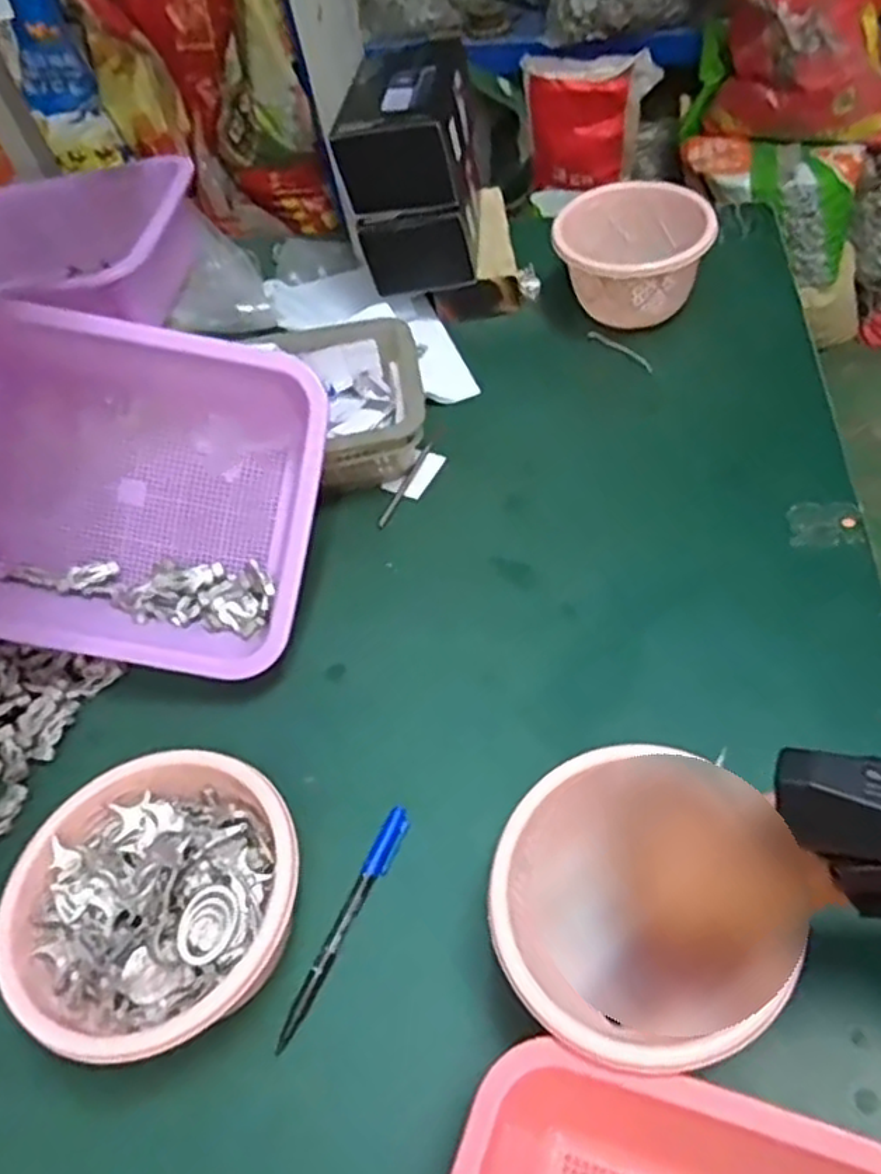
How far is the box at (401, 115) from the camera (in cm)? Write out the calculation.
Edge pixels: (406, 45), (405, 211)
Physical size: about 15.5 cm
Size in the image = sqrt((406 - 405)^2 + (211 - 45)^2) = 166 px
Focal length: about 810 px
Distance = focal length * physical size / size in the image = 810 * 15.5 / 166 = 75.6 cm
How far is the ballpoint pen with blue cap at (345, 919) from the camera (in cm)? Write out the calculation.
Edge pixels: (404, 808), (283, 1049)
Physical size: about 16.0 cm
Size in the image = sqrt((404 - 283)^2 + (1049 - 808)^2) = 270 px
Distance = focal length * physical size / size in the image = 810 * 16.0 / 270 = 48.0 cm
